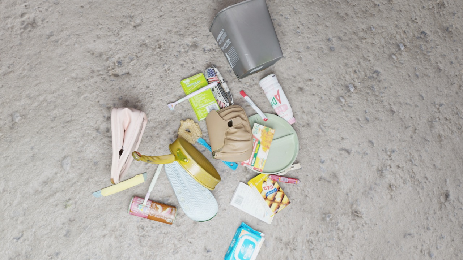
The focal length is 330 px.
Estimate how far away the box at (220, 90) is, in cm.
117.8
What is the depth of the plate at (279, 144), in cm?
117.5
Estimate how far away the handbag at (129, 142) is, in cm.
101.3
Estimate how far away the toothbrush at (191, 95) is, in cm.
114.4
